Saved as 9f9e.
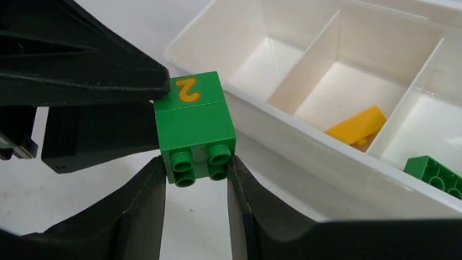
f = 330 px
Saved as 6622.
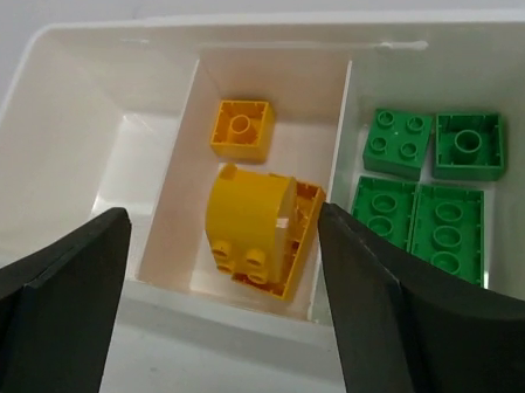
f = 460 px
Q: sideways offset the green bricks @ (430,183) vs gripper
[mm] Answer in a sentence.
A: For the fingers to line up with the green bricks @ (430,183), the hand should shift 111 mm to the right.
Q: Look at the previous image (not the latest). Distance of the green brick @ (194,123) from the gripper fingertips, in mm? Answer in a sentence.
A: The distance from the fingertips to the green brick @ (194,123) is 22 mm.
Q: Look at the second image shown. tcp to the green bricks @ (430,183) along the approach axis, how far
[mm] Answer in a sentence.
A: The approach-axis offset between the TCP and the green bricks @ (430,183) is 71 mm.
